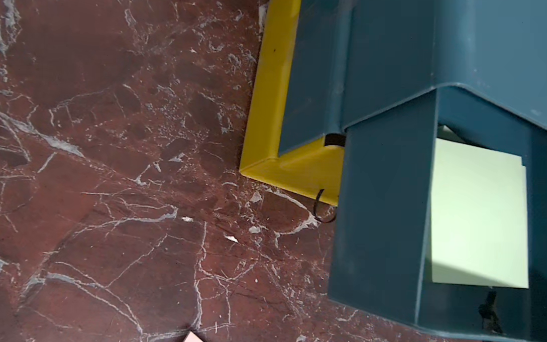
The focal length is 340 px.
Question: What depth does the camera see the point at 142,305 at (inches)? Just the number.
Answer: 11.2

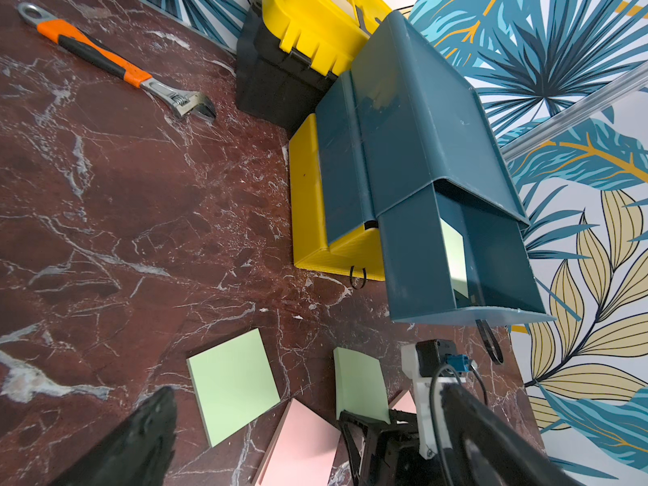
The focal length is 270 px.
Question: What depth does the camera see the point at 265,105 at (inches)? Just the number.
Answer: 15.9

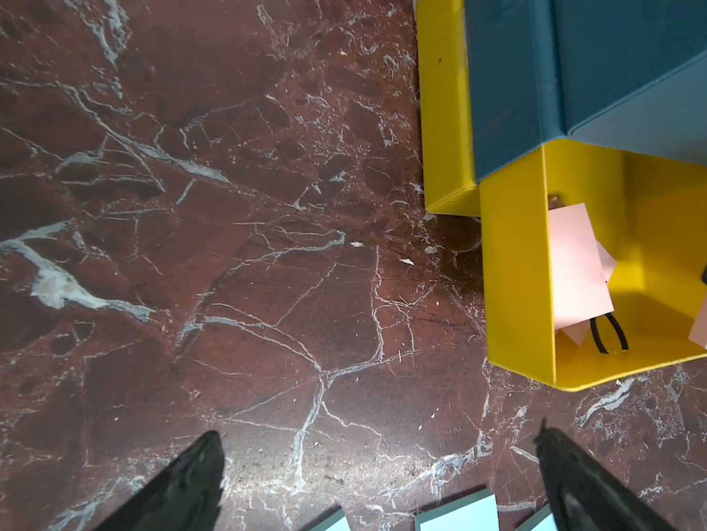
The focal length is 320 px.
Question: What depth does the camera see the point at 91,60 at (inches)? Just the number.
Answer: 9.5

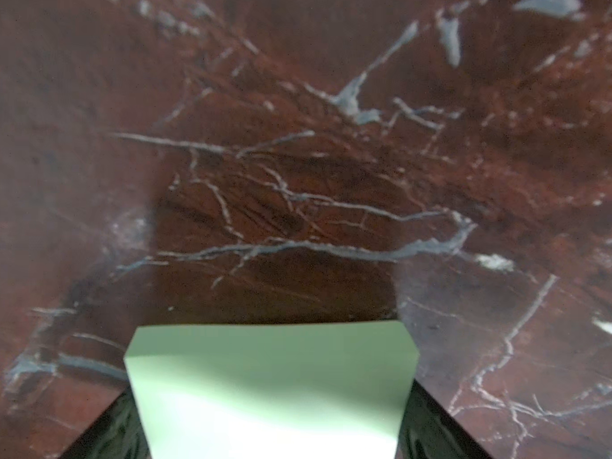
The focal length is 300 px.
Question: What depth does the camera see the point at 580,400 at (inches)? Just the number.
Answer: 4.7

